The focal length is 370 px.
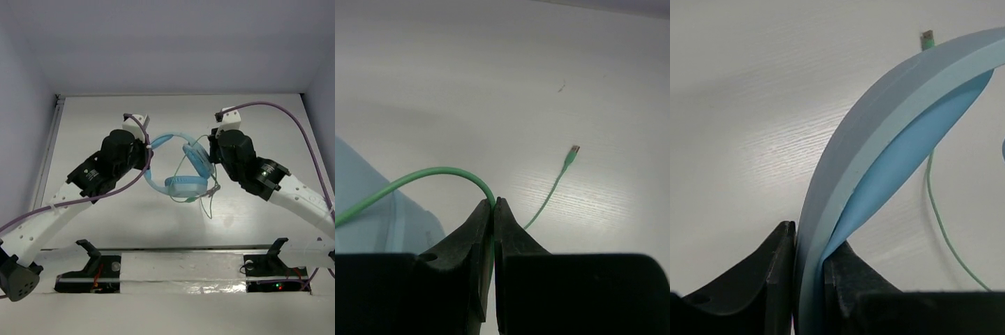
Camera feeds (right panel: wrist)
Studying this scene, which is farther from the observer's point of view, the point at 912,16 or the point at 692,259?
the point at 912,16

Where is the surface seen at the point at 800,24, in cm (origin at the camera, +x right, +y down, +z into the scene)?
(-4.4, -16.7, 44.2)

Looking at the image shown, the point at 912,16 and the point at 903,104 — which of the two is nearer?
the point at 903,104

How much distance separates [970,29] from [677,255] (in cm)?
44.5

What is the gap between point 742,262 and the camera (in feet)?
0.323

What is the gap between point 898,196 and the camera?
1.369 feet

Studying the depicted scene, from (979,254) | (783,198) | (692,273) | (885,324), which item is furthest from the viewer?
(979,254)

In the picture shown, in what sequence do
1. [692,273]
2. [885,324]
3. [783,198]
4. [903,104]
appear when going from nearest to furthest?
[885,324] < [903,104] < [692,273] < [783,198]

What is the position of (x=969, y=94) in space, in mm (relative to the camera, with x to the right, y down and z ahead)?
(41, -23, 118)

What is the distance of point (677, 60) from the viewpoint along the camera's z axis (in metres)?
0.399

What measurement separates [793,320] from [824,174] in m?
0.049

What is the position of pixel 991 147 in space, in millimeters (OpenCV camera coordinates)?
(188, -24, 459)

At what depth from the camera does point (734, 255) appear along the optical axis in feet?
1.189

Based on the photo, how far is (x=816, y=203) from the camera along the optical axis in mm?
111

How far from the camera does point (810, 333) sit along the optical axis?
4.36 inches

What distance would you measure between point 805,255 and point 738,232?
0.279 m

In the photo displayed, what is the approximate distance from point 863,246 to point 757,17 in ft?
0.943

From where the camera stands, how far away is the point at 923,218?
0.417m

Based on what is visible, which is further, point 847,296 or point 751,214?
point 751,214

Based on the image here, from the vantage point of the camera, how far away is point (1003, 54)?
0.355ft

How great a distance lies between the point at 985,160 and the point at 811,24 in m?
0.265

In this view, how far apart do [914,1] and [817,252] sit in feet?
1.505

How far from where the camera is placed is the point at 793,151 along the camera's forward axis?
402 mm
